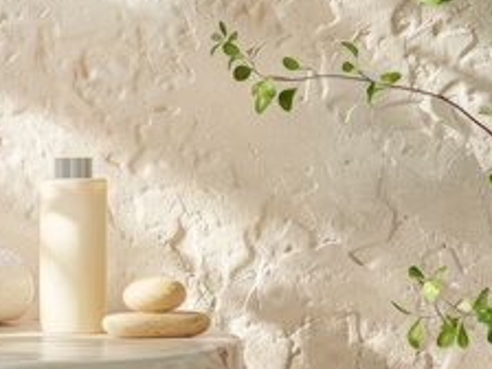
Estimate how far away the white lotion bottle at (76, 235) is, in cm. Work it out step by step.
Edges: (73, 157), (72, 333)
Physical size ≈ 16.3 cm
Size in pixels = sqrt((73 - 72)^2 + (333 - 157)^2) = 176 px
Focal length ≈ 1490 px
Distance from the camera = focal length * physical size / size in pixels = 1490 * 16.3 / 176 = 138.0 cm
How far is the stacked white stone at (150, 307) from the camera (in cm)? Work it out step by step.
Edges: (101, 322), (211, 322)
Physical size ≈ 9.8 cm
Size in pixels = 211 - 101 = 110 px
Distance from the camera = focal length * physical size / size in pixels = 1490 * 9.8 / 110 = 132.7 cm
